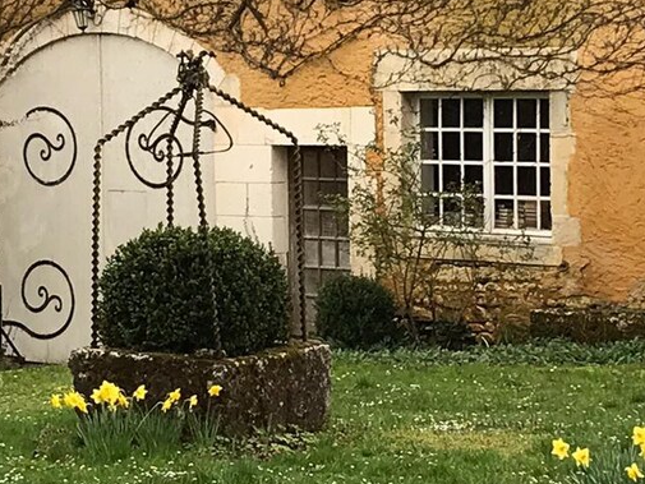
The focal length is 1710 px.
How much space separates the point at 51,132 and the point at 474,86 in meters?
5.05

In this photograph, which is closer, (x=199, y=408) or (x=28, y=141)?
(x=199, y=408)

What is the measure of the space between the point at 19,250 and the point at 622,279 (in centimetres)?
697

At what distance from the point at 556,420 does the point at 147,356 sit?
262cm

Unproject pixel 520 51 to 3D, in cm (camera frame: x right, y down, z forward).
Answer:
(176, -169, 1526)

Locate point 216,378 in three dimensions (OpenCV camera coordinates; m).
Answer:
(-0.62, 0.79, 9.90)

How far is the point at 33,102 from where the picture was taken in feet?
60.0

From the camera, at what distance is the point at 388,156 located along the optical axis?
627 inches

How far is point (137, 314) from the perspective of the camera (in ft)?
34.1

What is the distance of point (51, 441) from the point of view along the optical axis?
33.1 feet

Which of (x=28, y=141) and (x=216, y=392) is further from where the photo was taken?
(x=28, y=141)

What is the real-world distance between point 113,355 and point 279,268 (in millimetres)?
1194

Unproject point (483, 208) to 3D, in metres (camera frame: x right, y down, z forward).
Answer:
(1.48, -0.31, 15.78)

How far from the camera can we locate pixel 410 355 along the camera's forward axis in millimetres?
14766

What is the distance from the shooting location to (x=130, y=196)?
17553 millimetres

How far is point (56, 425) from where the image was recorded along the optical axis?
34.9ft

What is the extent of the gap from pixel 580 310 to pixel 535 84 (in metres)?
2.05

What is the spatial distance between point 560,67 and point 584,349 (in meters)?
2.53

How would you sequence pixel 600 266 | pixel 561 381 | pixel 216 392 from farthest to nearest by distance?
pixel 600 266 > pixel 561 381 > pixel 216 392

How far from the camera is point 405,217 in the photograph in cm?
1563

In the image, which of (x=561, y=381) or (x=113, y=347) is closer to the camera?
(x=113, y=347)

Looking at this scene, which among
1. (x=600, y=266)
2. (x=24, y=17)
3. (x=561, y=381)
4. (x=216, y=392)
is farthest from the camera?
(x=24, y=17)

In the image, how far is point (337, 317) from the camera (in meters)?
15.8
